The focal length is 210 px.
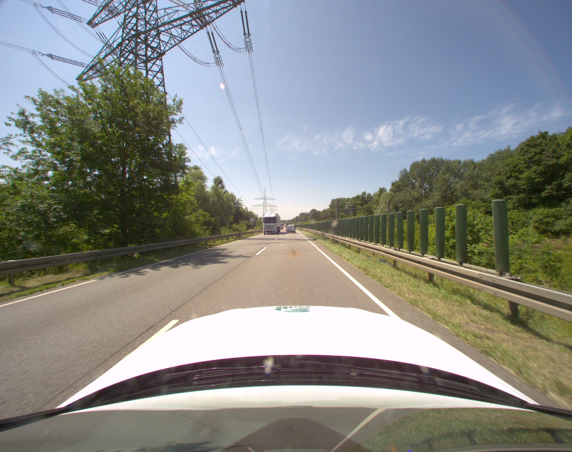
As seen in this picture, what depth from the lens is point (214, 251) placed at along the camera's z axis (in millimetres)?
13682

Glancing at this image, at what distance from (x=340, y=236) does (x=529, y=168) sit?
1412 inches

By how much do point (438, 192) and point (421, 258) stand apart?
61.6 metres

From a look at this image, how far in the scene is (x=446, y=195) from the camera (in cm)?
5283

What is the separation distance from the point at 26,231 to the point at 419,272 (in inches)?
635

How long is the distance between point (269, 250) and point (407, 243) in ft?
28.2

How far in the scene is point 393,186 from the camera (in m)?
79.5

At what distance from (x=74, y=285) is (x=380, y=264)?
30.0 ft

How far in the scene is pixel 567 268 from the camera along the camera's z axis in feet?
17.1

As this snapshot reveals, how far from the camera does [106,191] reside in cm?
1131

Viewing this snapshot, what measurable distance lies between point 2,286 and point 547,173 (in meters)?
51.2

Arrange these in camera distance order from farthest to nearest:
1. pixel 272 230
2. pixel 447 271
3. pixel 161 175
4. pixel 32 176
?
pixel 272 230 > pixel 161 175 > pixel 32 176 > pixel 447 271

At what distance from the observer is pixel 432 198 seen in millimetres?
60878

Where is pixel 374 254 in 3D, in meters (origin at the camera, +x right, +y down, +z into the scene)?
(3.71, 1.30, 9.37)

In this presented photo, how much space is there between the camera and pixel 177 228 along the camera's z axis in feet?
57.6

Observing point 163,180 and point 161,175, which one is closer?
point 163,180

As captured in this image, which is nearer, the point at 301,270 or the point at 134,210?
the point at 301,270

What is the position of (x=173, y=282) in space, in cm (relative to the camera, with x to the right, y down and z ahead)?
(-322, 157, 589)

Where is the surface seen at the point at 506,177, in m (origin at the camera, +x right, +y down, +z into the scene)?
(33.77, -7.22, 33.41)

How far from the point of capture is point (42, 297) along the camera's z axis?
4796 mm

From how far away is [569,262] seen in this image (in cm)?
510

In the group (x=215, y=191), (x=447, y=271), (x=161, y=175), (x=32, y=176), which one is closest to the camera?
(x=447, y=271)

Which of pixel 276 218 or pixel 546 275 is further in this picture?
pixel 276 218
